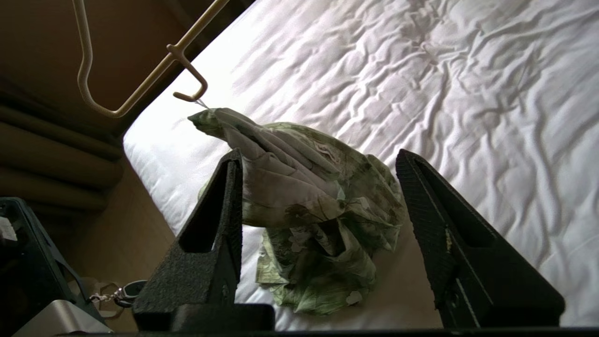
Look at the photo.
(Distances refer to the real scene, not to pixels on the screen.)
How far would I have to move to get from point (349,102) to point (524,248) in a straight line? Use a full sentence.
Point (349,102) and point (524,248) sit about 43.2cm from each other.

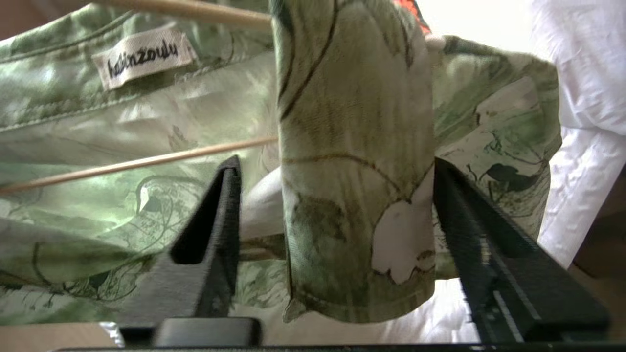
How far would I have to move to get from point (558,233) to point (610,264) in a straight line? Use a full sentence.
Point (558,233) and point (610,264) sit about 71.9cm from each other.

